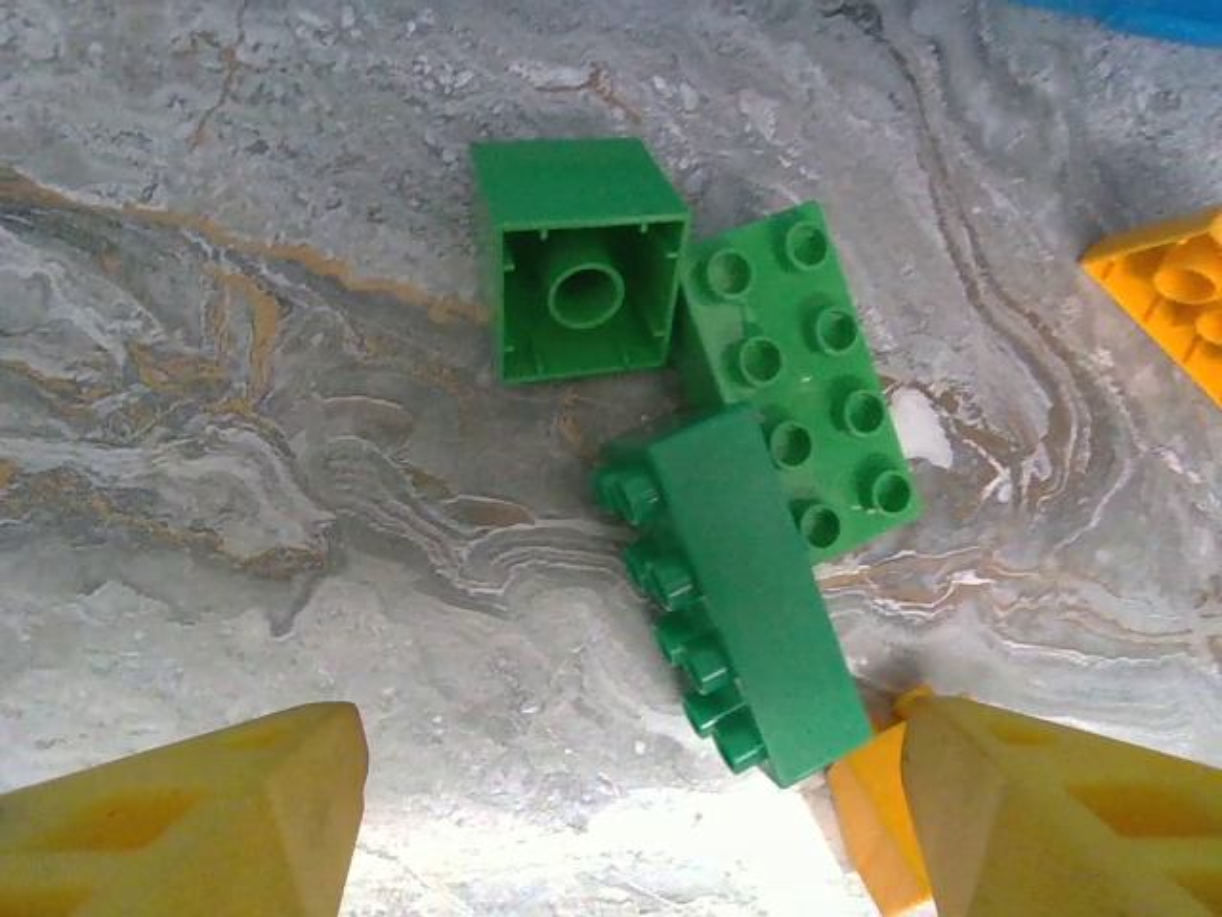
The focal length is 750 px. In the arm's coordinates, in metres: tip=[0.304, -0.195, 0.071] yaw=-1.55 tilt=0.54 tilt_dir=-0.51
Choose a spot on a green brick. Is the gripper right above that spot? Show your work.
Green brick: pixel (770, 339)
Going straight down, the gripper lands at: (549, 642)
Offset right in the picture ≈ 0.035 m
Offset up in the picture ≈ 0.056 m
Picture right, in the arm's axes = (cos(yaw), sin(yaw)) = (cos(-1.55), sin(-1.55)) = (0.021, -1.000)
Picture up, in the arm's axes = (-sin(yaw), cos(yaw)) = (1.000, 0.021)
Move = offset right * picture right + offset up * picture up = 0.035 * (0.021, -1.000) + 0.056 * (1.000, 0.021) = (0.057, -0.034) m
Goal = tip + move = (0.304, -0.195) + (0.057, -0.034) = (0.361, -0.229) m
Distance to move = sqrt(0.057^2 + (-0.034)^2) = 0.066 m
Lined up (within 0.02 m)? 0.066 >= 0.02, so no
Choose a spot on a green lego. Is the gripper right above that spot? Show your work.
Green lego: pixel (579, 218)
Going straight down, the gripper lands at: (549, 642)
Offset right in the picture ≈ -0.002 m
Offset up in the picture ≈ 0.072 m
Picture right, in the arm's axes = (cos(yaw), sin(yaw)) = (cos(-1.55), sin(-1.55)) = (0.021, -1.000)
Picture up, in the arm's axes = (-sin(yaw), cos(yaw)) = (1.000, 0.021)
Move = offset right * picture right + offset up * picture up = -0.002 * (0.021, -1.000) + 0.072 * (1.000, 0.021) = (0.072, 0.004) m
Goal = tip + move = (0.304, -0.195) + (0.072, 0.004) = (0.376, -0.191) m
Distance to move = sqrt(0.072^2 + 0.004^2) = 0.072 m
Lined up (within 0.02 m)? 0.072 >= 0.02, so no
